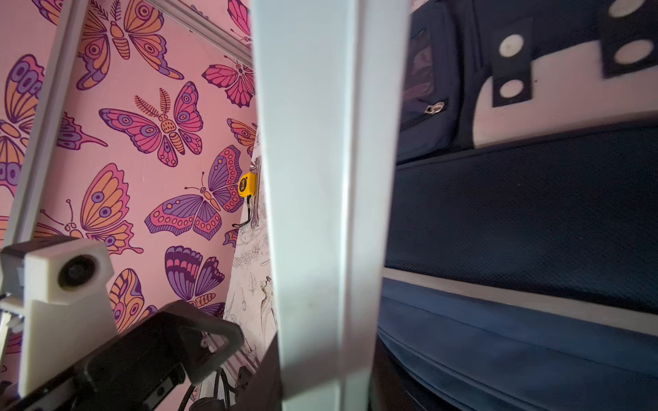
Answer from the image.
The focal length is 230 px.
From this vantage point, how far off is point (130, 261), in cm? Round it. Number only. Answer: 54
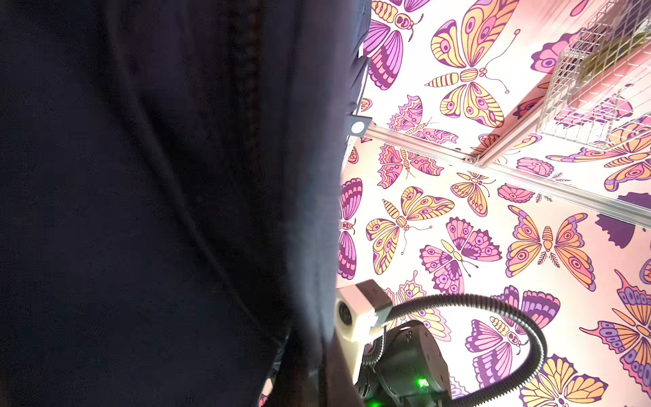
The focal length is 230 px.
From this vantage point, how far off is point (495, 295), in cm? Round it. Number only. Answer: 67
